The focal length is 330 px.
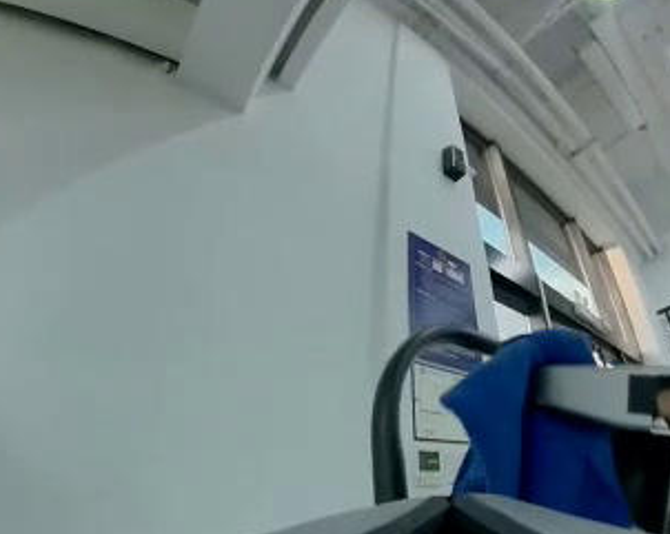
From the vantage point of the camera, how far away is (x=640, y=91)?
282.0 centimetres

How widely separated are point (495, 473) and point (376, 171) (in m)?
1.195

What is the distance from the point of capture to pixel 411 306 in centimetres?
93.9

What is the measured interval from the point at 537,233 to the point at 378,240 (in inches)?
108.35

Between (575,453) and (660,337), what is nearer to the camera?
(575,453)

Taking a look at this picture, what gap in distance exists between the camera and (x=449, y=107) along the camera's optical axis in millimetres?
2047

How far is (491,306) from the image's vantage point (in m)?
1.145

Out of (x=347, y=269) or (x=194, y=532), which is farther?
(x=347, y=269)

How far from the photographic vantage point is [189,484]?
507mm

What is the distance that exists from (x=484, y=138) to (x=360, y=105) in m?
2.338

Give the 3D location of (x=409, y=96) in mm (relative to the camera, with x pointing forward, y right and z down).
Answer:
(1788, 356, -951)

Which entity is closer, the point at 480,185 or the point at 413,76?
the point at 413,76

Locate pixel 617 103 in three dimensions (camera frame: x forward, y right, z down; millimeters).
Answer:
(3038, 3175, -2240)

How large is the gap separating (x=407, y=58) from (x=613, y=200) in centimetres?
359.0

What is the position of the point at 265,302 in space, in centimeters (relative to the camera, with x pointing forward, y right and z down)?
(76.5, -15.4, 7.5)

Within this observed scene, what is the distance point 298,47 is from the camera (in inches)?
44.08

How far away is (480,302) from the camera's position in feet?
3.676

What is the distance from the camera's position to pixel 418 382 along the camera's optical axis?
798 mm

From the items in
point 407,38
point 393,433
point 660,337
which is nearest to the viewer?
point 393,433

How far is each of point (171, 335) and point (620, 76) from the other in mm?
4695

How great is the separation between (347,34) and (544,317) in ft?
6.852

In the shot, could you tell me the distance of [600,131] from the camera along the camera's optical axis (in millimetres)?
3455

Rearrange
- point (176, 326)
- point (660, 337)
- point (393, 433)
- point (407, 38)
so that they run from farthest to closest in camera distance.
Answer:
point (660, 337) > point (407, 38) > point (176, 326) > point (393, 433)
